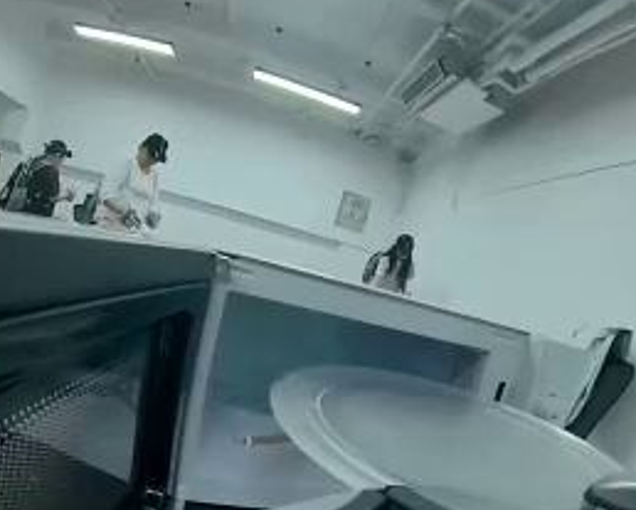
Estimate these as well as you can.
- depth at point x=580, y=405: 1.36 m
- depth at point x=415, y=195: 5.04 m
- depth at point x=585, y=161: 2.18 m
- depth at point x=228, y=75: 4.74 m
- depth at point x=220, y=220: 4.96 m
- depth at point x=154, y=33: 4.12 m
